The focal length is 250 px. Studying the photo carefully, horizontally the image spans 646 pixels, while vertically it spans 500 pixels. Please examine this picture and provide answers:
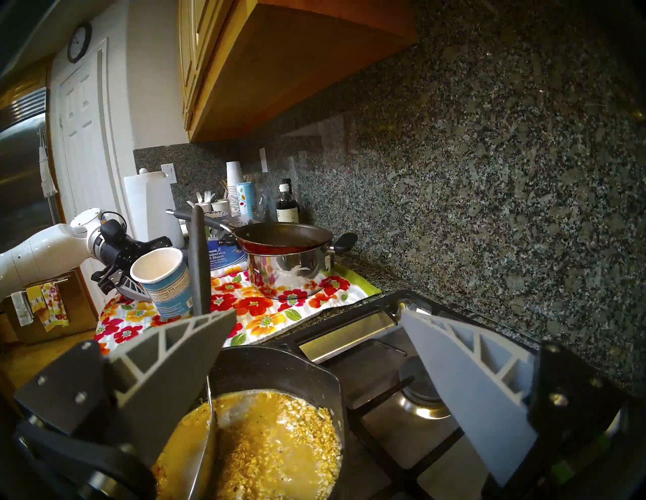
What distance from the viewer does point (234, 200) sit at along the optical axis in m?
1.08

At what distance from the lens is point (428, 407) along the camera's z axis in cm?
24.0

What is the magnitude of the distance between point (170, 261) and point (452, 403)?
1.357ft

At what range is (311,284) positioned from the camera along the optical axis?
495 millimetres

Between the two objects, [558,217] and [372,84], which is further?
[372,84]

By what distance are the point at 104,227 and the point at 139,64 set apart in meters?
1.42

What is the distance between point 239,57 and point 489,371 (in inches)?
20.61

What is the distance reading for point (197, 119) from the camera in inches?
33.46

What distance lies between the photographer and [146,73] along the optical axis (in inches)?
45.41

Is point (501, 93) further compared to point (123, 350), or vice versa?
point (501, 93)

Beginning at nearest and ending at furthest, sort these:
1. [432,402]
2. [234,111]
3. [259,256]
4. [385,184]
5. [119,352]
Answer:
[119,352] < [432,402] < [259,256] < [385,184] < [234,111]

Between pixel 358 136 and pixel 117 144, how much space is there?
146.0 centimetres

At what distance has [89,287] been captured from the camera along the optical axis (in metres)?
1.74

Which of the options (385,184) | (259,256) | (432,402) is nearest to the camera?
(432,402)

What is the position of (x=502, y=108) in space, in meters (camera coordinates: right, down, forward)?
(0.249, -0.189, 0.285)

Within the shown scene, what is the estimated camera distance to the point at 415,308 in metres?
0.41

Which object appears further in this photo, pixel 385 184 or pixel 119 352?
pixel 385 184

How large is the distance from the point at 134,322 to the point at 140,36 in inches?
64.70

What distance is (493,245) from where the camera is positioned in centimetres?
34.7

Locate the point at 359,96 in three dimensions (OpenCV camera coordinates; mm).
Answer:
(90, -336, 518)

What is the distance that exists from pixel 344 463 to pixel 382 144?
520mm

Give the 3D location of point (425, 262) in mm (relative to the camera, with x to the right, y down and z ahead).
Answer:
(209, 29, 473)

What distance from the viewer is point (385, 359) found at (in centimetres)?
30.4
